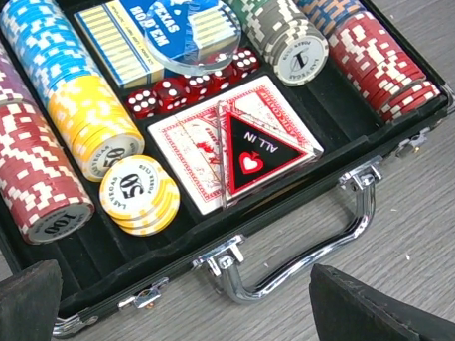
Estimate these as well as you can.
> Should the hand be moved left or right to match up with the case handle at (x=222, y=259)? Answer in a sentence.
From the hand's current position, the case handle at (x=222, y=259) is to the right.
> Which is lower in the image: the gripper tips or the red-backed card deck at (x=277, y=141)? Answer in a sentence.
The gripper tips are lower in the image.
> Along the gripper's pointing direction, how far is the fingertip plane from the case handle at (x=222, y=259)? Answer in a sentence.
The fingertips would draw even with the case handle at (x=222, y=259) after a forward move of 1.9 inches.
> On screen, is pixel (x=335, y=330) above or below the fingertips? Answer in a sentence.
Pixel (x=335, y=330) appears below the fingertips in the image.
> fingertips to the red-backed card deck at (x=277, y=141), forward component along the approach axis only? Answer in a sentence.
Looking down the gripper's axis, the fingertips are behind the red-backed card deck at (x=277, y=141) by 4.7 inches.
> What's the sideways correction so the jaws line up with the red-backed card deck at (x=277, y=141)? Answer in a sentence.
The left/right gap between the gripper fingers and the red-backed card deck at (x=277, y=141) measures 2.2 inches right.
